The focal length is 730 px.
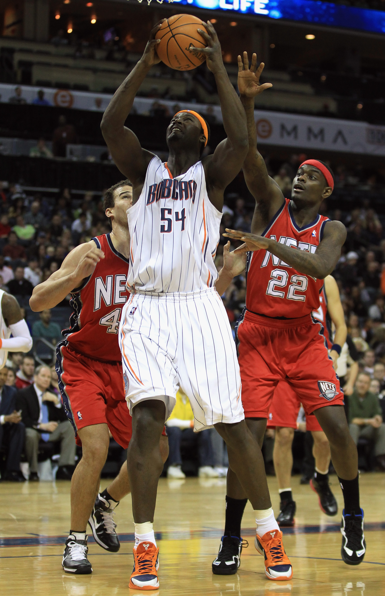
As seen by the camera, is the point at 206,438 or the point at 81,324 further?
the point at 206,438

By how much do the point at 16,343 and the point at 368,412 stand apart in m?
7.18

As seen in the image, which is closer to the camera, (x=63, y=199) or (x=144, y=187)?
(x=144, y=187)

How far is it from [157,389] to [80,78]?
67.3 ft

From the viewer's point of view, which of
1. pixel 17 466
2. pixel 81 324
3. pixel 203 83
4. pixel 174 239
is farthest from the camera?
pixel 203 83

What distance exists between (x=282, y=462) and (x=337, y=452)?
6.24ft

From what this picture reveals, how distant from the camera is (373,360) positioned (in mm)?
12961

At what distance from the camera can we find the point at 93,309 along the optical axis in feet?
14.2

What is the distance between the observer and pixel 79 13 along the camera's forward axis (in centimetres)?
2569

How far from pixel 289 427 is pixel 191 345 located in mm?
2760

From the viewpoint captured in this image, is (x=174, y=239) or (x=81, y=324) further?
(x=81, y=324)

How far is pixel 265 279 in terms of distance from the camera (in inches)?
177

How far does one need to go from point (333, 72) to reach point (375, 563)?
84.1 feet

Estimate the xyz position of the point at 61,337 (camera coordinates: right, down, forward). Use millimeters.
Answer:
(-2146, 653, 12008)

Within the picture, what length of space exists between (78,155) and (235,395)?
16.5 metres

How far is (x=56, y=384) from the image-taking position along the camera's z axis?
9.94 meters

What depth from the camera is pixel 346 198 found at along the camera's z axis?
2227 cm

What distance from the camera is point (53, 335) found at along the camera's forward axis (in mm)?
12047

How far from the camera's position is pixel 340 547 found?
4.80 meters

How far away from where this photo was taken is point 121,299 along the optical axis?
4.33m

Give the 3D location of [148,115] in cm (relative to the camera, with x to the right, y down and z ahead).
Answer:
(-122, -508, 2036)

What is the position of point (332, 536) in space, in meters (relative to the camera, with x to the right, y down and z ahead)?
(1.01, 1.73, 5.30)

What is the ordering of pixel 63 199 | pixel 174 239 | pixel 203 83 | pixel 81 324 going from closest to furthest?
pixel 174 239
pixel 81 324
pixel 63 199
pixel 203 83
